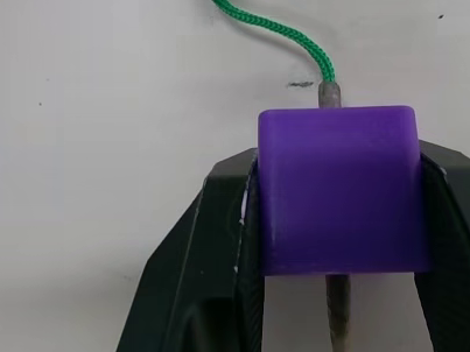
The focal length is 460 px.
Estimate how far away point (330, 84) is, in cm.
10.6
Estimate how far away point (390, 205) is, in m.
0.076
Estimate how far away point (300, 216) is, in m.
0.077
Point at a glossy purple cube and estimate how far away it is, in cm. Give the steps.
Pixel: (341, 188)
Endpoints: (340, 108), (345, 273)
Size in pixels = sqrt((345 - 340)^2 + (273 - 108)^2) = 165 px
True size: about 2.9 cm
Distance = focal length * true size / size in pixels = 460 * 2.9 / 165 = 8.1 cm
